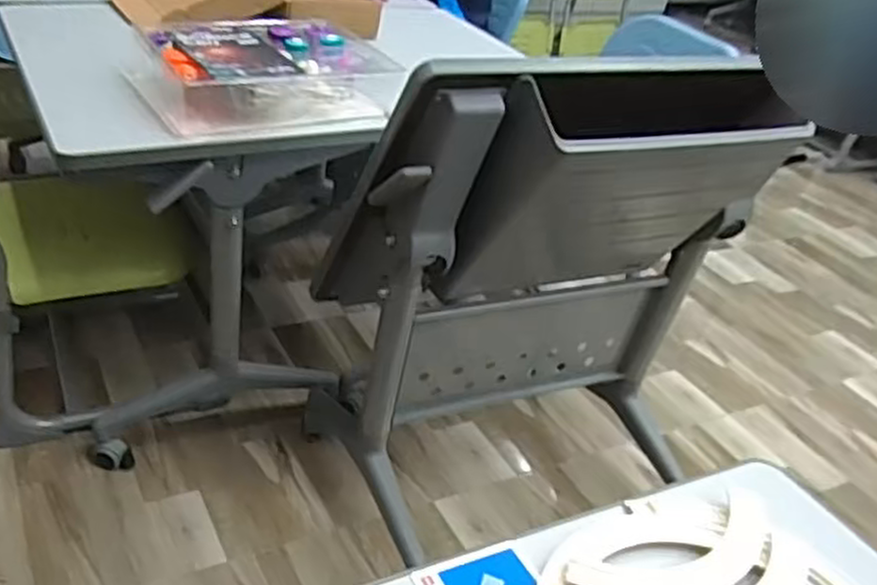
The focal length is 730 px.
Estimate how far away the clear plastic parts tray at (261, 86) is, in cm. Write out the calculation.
Edge pixels: (129, 86), (398, 65)
Actual size ~ 41.9 cm
Size in the image = sqrt((398 - 129)**2 + (86 - 65)**2) = 270 px
Distance = focal length * actual size / size in the image = 730 * 41.9 / 270 = 113.3 cm
